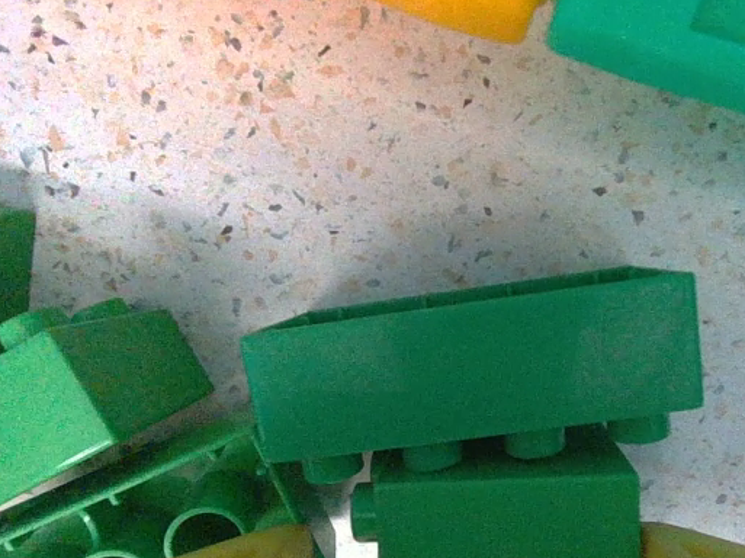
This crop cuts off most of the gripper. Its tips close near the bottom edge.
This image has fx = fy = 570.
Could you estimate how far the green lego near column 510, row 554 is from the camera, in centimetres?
8.2 centimeters
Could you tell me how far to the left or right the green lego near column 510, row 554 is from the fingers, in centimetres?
right: 0.6 centimeters
